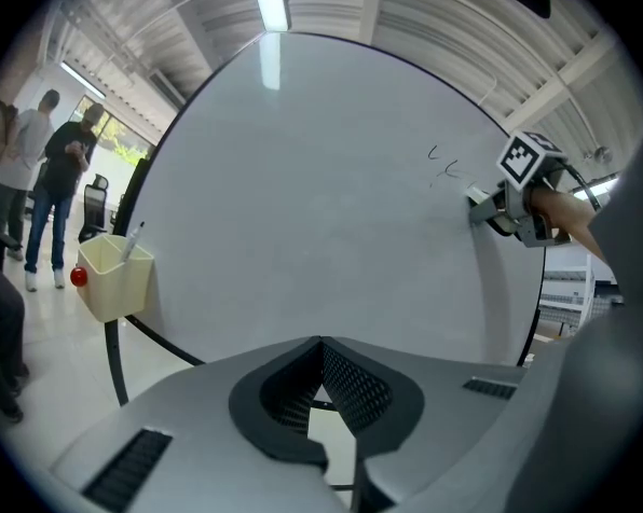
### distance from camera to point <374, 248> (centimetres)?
It's 24.2 centimetres away.

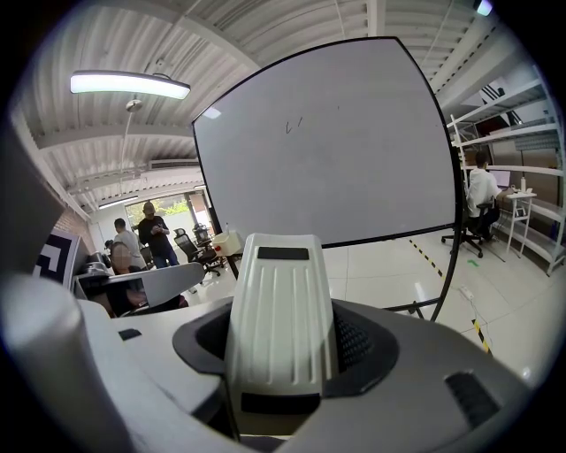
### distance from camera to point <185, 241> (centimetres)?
It's 273.1 centimetres away.

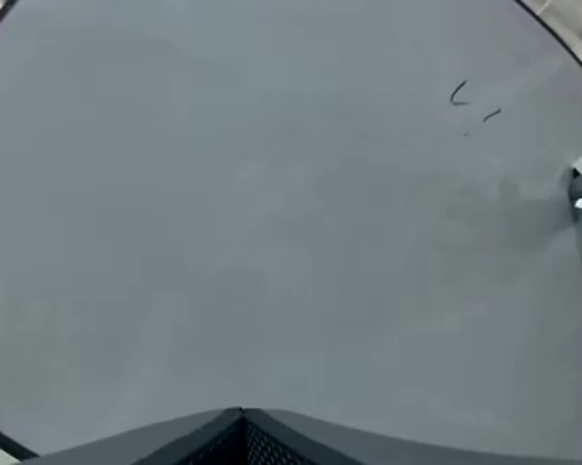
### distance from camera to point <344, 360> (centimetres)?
It's 22.7 centimetres away.

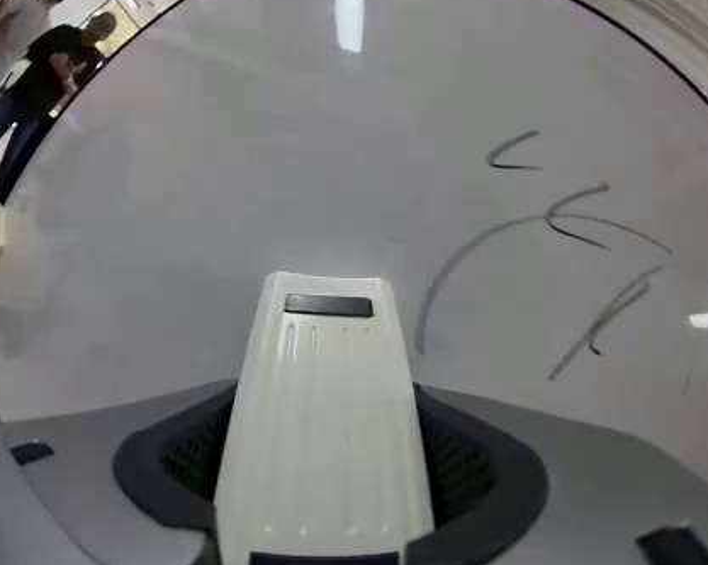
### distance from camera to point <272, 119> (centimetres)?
It's 13.2 centimetres away.

